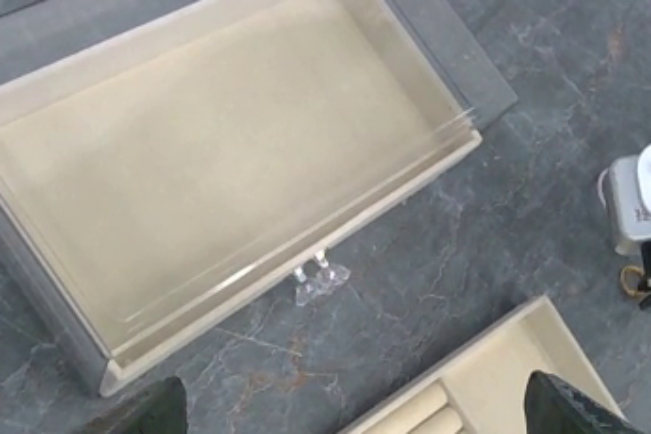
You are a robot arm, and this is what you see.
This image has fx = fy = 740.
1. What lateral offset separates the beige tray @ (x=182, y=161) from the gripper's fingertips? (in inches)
3.4 inches left
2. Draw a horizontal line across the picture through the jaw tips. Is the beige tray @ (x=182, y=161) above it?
yes
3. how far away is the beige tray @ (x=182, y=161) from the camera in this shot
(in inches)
~14.2 inches
